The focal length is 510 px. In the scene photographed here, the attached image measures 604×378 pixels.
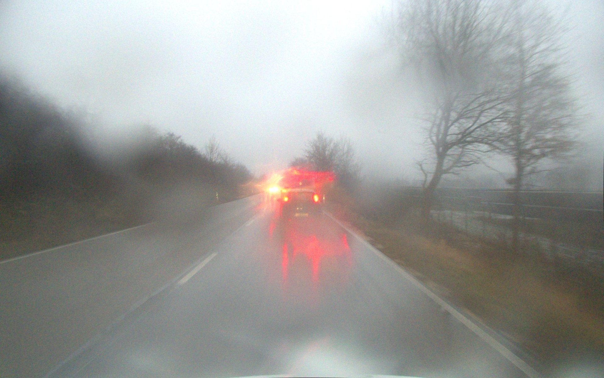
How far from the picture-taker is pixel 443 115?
994 inches

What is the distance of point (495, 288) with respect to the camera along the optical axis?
7.87 m

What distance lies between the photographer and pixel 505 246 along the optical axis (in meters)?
15.9

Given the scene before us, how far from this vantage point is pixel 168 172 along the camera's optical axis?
4453 centimetres

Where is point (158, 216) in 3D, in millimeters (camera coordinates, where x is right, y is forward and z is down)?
(-7079, 24193, 1404)

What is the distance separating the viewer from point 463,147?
94.8ft

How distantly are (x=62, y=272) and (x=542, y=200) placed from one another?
11974 mm

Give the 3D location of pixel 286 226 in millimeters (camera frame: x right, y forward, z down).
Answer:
(-763, 18528, 1405)

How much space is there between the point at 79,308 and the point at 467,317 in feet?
16.0

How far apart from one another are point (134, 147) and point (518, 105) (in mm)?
25606

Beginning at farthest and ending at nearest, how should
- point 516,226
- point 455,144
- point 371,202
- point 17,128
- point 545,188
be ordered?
point 371,202 → point 455,144 → point 17,128 → point 516,226 → point 545,188

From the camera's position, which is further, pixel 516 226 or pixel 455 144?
pixel 455 144

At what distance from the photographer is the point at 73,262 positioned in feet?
33.4

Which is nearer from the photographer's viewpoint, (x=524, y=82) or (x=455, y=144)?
(x=524, y=82)

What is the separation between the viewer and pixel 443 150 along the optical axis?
27.4 metres

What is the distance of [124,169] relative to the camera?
2921cm

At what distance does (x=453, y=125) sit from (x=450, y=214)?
193 inches

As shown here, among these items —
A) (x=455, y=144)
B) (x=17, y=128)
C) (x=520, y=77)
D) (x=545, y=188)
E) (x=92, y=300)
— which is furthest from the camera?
(x=455, y=144)

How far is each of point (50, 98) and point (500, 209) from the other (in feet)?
61.3

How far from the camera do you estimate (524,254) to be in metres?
14.7

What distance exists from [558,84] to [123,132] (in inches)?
979

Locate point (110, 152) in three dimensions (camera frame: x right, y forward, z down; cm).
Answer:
(-1095, 2826, -176)

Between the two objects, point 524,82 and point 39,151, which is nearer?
point 524,82
